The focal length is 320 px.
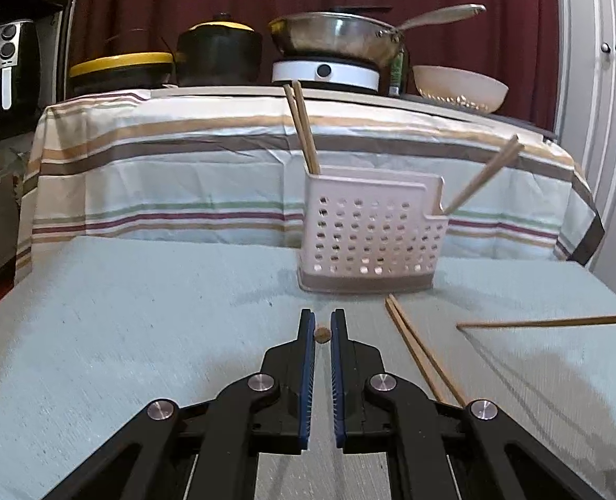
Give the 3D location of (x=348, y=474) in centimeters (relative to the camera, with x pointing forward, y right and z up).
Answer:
(18.9, 2.6, -16.0)

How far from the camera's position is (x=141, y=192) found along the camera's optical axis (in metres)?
0.57

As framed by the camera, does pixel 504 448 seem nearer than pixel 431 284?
Yes

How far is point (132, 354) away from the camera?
0.27m

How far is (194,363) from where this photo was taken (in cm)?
27.7

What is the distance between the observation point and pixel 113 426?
7.70 inches

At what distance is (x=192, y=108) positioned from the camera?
1.724ft

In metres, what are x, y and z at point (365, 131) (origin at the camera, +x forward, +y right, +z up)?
(0.523, 0.098, 0.203)

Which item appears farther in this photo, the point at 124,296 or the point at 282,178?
the point at 282,178

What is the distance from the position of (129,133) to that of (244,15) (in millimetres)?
686

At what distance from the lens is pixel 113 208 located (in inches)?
22.10

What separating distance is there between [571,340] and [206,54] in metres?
0.87

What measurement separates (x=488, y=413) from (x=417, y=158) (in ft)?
1.77

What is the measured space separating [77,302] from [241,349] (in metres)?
0.23

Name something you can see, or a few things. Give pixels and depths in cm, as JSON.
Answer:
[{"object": "steel wok", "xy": [336, 33], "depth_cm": 54.7}, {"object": "striped cloth", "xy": [165, 164], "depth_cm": 54.9}, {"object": "utensil holder", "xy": [370, 232], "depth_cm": 37.3}, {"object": "bench", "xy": [113, 331], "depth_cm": 29.6}]

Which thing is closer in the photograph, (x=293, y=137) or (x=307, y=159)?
(x=307, y=159)

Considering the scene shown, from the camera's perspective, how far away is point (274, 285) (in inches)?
16.18

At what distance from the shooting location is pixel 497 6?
77.2 centimetres
